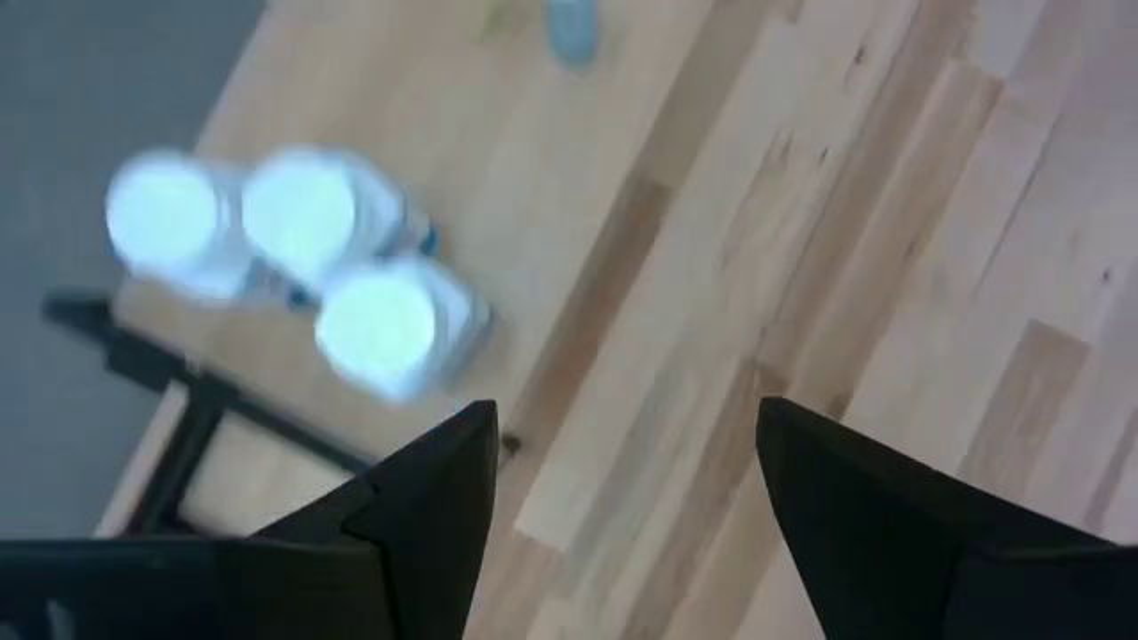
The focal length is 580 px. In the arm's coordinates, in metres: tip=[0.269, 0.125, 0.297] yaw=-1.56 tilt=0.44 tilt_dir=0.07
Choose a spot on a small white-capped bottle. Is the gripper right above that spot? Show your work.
Small white-capped bottle: at (404, 319)
Spot straight below the gripper: (603, 390)
Error right in the image ≈ -0.069 m
Error up in the image ≈ 0.029 m
Image right, in the arm's axes = (cos(yaw), sin(yaw)) = (cos(-1.56), sin(-1.56)) = (0.011, -1.000)
Image up, in the arm's axes = (-sin(yaw), cos(yaw)) = (1.000, 0.011)
Move = error right × image right + error up × image up = -0.069 × (0.011, -1.000) + 0.029 × (1.000, 0.011) = (0.028, 0.069) m
Target = tip + move = (0.269, 0.125) + (0.028, 0.069) = (0.297, 0.194) m
Distance to move = √(0.028² + 0.069²) = 0.074 m
Lined up (within 0.02 m)? 0.074 ≥ 0.02, so no
